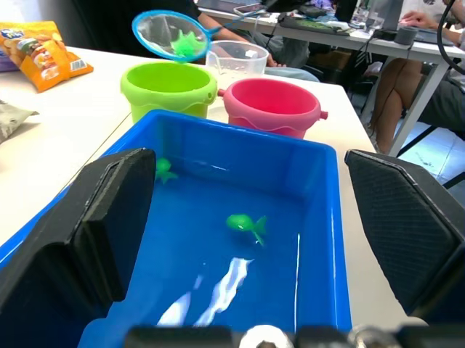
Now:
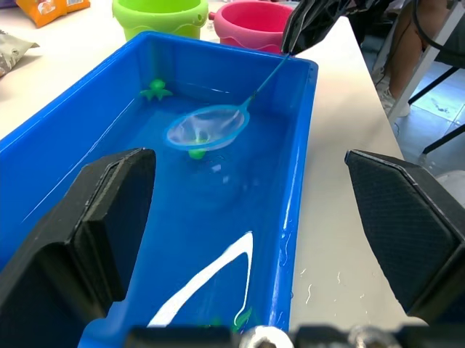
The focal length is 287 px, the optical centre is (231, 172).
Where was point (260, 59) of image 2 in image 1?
[275, 142]
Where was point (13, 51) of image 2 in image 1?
[11, 121]
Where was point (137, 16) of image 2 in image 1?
[147, 94]
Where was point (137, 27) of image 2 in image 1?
[146, 105]
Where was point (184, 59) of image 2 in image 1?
[194, 138]
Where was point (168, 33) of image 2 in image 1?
[178, 111]
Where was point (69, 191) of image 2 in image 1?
on the gripper
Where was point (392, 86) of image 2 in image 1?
[380, 141]
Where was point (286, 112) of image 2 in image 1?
[301, 194]
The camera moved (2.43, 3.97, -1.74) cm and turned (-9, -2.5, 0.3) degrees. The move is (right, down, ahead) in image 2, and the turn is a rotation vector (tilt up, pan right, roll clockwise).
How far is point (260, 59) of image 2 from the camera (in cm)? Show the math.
Match in image 1: (275, 142)
Lens distortion: small
Without the rotation = (275, 142) rotated by (9, 2.5, -0.3) degrees = (289, 95)
Parallax in y = 95 - 59 = 36 px
Pixels from centre = 95 - 172 = -77 px
Depth = (focal length * move down - pixels from centre * move ahead) / parallax = (287 * 3.97 - (-77) * (-1.74)) / 36 = (1139.39 - 133.98) / 36 = 1005.41 / 36 = 27.9 cm
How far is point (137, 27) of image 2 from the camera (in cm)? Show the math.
Match in image 1: (146, 105)
Lens distortion: small
Without the rotation = (146, 105) rotated by (9, 2.5, -0.3) degrees = (155, 57)
Parallax in y = 57 - 27 = 30 px
Pixels from centre = 57 - 172 = -115 px
Depth = (focal length * move down - pixels from centre * move ahead) / parallax = (287 * 3.97 - (-115) * (-1.74)) / 30 = (1139.39 - 200.1) / 30 = 939.29 / 30 = 31.3 cm
